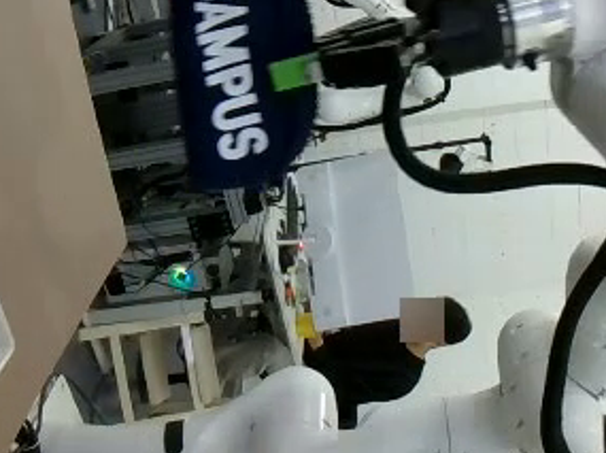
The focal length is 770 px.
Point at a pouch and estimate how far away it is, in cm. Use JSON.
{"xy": [228, 60], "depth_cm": 54.8}
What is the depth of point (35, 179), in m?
0.773
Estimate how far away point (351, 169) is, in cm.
255.8
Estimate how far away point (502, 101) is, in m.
4.235
